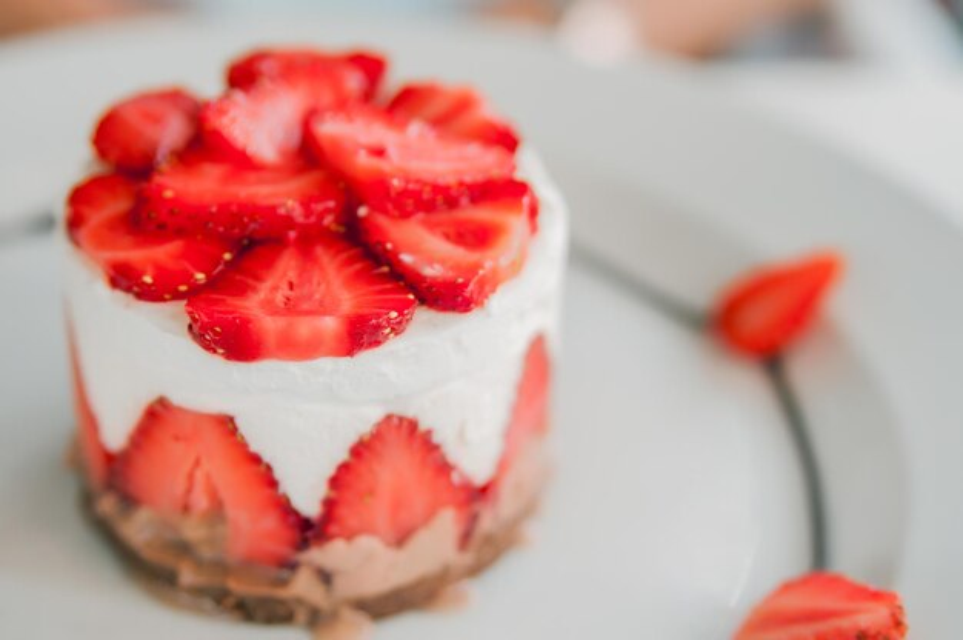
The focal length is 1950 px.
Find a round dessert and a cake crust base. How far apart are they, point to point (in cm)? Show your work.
Round dessert: at (314, 336), depth: about 29.6 cm
Cake crust base: at (317, 568), depth: about 32.4 cm
Offset across the image: about 3.9 cm
Depth offset = 32.4 - 29.6 = 2.8 cm
Straight-line distance = sqrt(offset across the image^2 + depth offset^2) = sqrt(3.9^2 + 2.8^2) = 4.8 cm
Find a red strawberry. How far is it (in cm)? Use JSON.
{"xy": [300, 303], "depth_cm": 30.0}
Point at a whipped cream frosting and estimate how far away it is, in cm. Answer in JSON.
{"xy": [328, 390], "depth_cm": 30.7}
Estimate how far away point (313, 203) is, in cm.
31.4
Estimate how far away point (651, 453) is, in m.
0.372
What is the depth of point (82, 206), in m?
0.323
